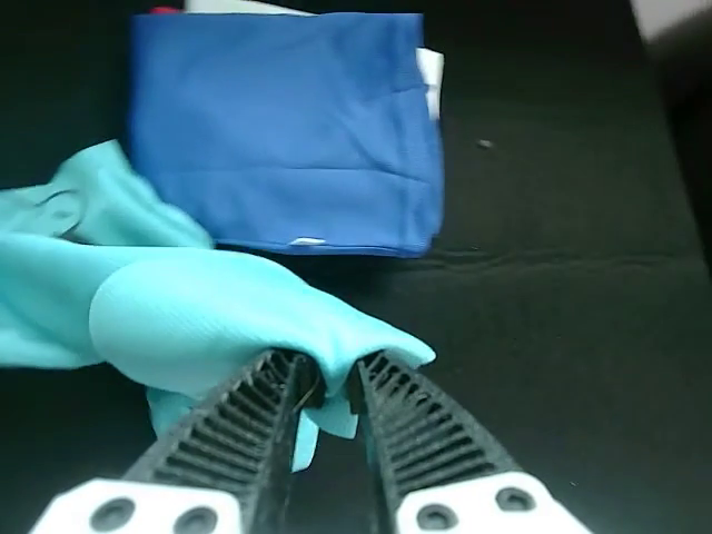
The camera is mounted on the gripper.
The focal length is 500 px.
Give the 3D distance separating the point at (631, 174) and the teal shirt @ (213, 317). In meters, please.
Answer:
0.447 meters
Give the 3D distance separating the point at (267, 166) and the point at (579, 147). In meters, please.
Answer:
0.294 meters
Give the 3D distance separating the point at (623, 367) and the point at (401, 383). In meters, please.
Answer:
0.374 meters
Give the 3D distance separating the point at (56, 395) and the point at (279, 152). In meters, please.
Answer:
0.189 meters
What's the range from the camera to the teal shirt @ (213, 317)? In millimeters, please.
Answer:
131 millimeters
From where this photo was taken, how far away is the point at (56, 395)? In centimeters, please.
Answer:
28.9 centimeters
